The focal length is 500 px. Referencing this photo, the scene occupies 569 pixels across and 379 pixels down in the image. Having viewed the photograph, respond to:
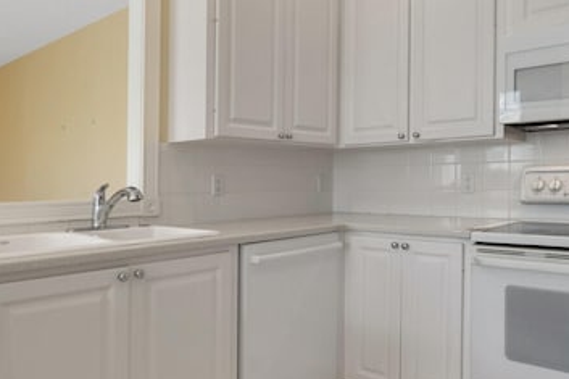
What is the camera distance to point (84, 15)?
495cm

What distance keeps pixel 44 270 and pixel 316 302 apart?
1.23 m

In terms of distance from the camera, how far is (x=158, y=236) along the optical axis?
2.24 metres

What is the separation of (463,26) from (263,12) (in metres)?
0.99

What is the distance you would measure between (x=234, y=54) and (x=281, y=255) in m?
0.95

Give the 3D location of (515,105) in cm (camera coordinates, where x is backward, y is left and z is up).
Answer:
(-218, -106, 39)

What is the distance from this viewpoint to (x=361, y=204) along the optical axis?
3176mm

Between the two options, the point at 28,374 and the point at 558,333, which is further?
the point at 558,333

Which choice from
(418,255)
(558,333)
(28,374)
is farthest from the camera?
(418,255)

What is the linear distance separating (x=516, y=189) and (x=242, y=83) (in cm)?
148

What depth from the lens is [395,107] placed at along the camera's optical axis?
2629 millimetres

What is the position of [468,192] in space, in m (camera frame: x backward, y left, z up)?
(-2.66, -1.02, -0.02)

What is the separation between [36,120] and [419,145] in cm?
488

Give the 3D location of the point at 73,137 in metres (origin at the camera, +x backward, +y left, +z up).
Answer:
(-5.37, 2.16, 0.55)

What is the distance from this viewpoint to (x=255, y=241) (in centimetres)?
210

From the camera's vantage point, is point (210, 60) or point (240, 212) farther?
point (240, 212)

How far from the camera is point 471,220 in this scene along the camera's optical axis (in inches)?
101

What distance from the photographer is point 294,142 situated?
2.62 m

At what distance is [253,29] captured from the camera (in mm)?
2385

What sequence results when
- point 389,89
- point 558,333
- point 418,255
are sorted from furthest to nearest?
point 389,89 > point 418,255 > point 558,333

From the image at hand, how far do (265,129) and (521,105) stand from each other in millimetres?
1207

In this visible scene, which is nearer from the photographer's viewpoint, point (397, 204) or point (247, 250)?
point (247, 250)

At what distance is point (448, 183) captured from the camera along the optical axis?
9.01 ft
